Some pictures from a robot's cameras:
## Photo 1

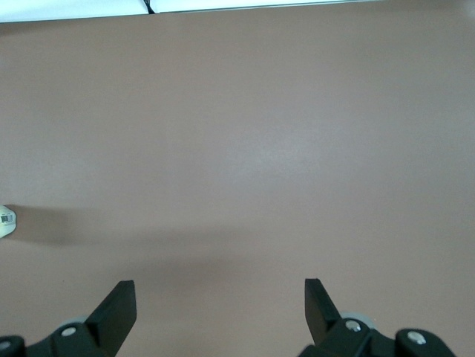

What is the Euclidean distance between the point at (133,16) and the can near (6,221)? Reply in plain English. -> Just about 20.0 inches.
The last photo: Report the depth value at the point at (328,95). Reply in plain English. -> Roughly 24.7 inches.
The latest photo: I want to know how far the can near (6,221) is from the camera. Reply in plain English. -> 22.5 inches or so.
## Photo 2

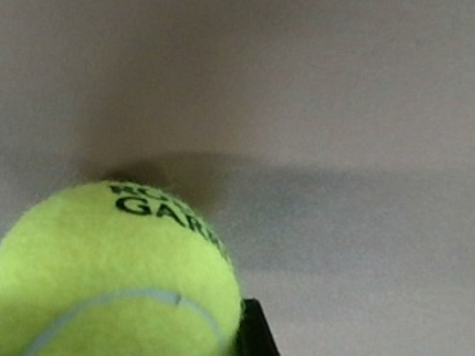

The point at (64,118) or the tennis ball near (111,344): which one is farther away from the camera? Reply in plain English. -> The point at (64,118) sits farther back.
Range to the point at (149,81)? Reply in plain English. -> It's 5.6 inches away.
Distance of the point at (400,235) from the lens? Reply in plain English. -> Estimated at 6.8 inches.
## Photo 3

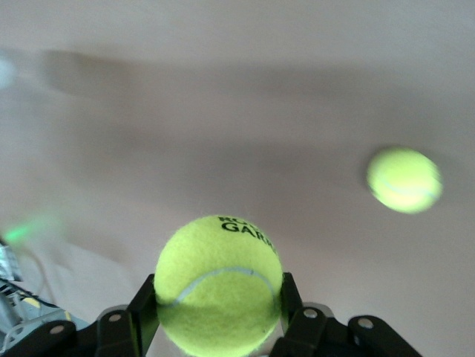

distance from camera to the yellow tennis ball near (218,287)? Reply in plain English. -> It's 4.6 inches away.
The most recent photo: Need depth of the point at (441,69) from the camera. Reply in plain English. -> About 11.6 inches from the camera.
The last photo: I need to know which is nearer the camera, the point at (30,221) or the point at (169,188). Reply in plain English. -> The point at (169,188) is closest.
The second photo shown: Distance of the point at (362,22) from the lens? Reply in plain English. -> Roughly 5.2 inches from the viewpoint.
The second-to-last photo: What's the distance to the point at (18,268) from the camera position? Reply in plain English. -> The depth is 4.9 inches.
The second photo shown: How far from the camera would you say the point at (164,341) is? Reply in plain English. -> That's 4.8 inches.
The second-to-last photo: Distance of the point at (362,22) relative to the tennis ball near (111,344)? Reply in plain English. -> My estimate is 3.4 inches.
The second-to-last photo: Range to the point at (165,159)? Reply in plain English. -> It's about 6.2 inches away.
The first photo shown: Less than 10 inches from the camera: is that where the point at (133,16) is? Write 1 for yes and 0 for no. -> 0
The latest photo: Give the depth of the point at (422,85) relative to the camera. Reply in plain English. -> 12.1 inches, roughly.
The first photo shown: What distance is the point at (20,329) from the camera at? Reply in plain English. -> Roughly 24.4 inches.
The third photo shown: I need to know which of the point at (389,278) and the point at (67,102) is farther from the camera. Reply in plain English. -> The point at (67,102) is farther.
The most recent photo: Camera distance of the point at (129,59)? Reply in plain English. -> Somewhere near 17.8 inches.
